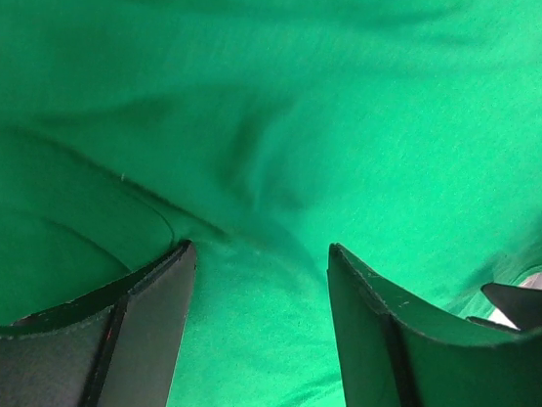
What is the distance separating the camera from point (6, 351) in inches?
1.85

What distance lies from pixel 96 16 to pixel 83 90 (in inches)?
0.73

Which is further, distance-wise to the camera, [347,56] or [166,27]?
[347,56]

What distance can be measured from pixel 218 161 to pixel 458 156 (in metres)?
0.154

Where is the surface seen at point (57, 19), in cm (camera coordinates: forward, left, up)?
(8.7, 4.9, 4.2)

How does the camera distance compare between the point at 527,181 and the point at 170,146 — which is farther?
the point at 527,181

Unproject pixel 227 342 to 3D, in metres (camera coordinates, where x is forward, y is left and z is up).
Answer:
(0.203, 0.023, -0.074)

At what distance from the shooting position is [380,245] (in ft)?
0.757

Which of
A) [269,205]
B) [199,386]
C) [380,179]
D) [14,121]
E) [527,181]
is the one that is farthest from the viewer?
[527,181]

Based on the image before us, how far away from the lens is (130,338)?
0.086 m

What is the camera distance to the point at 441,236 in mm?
272

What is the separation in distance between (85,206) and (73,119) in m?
0.028

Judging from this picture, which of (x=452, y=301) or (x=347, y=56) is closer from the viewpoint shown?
(x=347, y=56)

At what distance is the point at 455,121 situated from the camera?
198mm

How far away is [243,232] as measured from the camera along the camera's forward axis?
0.521 feet

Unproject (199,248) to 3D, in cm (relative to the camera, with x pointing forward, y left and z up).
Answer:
(15.2, 2.8, -1.8)

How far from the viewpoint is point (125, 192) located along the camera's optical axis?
0.120 meters

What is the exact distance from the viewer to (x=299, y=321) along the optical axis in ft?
0.735

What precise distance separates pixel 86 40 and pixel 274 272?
0.418ft

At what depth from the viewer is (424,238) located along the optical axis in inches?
10.15

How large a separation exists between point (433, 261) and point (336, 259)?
0.196 metres

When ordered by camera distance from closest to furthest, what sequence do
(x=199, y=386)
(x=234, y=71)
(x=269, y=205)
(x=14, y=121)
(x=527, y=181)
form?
(x=14, y=121) < (x=234, y=71) < (x=269, y=205) < (x=199, y=386) < (x=527, y=181)

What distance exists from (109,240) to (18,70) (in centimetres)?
5.8
